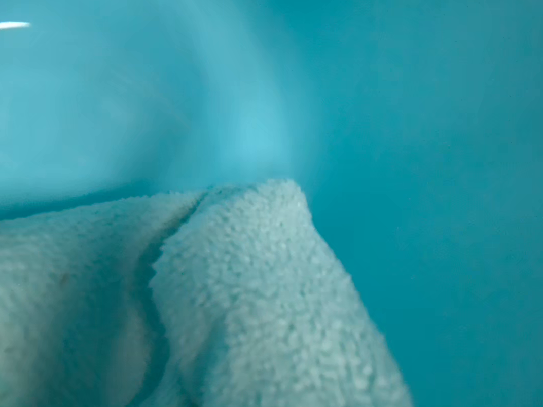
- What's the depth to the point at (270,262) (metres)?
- 0.084 metres
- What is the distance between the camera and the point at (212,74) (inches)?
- 4.7 inches
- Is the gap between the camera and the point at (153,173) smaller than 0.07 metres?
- no
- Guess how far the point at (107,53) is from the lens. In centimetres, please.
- 10.9 centimetres
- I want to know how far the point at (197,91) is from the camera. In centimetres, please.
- 12.0 centimetres
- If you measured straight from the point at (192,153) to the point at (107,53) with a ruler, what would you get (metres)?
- 0.037 metres
